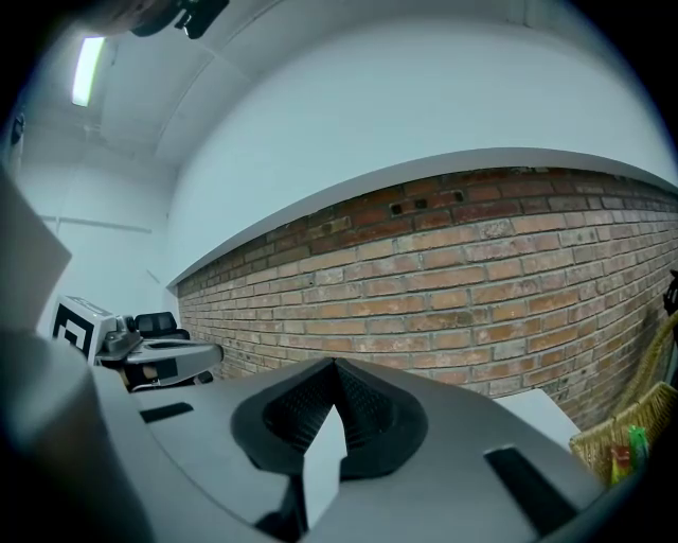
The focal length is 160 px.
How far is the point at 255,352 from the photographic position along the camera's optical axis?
732 mm

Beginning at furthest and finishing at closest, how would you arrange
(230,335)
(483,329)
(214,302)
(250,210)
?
1. (214,302)
2. (230,335)
3. (250,210)
4. (483,329)

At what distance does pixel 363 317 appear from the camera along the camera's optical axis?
0.50m

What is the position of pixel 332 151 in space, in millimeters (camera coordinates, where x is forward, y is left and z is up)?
(401, 14, 386)

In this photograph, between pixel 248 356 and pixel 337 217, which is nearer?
pixel 337 217

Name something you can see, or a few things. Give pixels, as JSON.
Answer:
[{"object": "basket", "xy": [650, 408]}]

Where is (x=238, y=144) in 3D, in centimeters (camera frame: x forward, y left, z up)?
(65.1, 54.3, 75.8)

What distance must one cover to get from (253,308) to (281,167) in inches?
24.81

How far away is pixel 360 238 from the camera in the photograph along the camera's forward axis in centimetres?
51.0

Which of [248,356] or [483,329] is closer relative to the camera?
[483,329]

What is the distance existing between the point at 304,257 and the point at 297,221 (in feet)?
0.53

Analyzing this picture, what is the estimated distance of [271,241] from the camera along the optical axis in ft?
2.25

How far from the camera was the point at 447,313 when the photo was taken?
1.299 ft

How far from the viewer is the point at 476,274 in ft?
1.19

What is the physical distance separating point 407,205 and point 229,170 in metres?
0.89

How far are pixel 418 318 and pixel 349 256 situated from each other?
0.957 feet

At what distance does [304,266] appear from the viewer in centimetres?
60.3

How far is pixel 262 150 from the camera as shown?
0.55m
